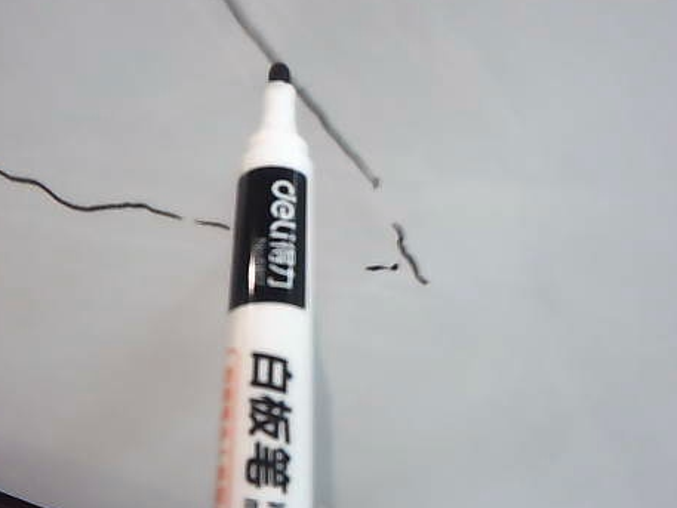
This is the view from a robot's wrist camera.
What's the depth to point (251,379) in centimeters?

10 centimeters

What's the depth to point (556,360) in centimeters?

23 centimeters

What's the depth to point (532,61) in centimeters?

19 centimeters

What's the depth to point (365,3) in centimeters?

20 centimeters

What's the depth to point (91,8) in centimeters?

23 centimeters

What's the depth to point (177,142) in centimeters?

24 centimeters

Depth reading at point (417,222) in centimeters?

22 centimeters

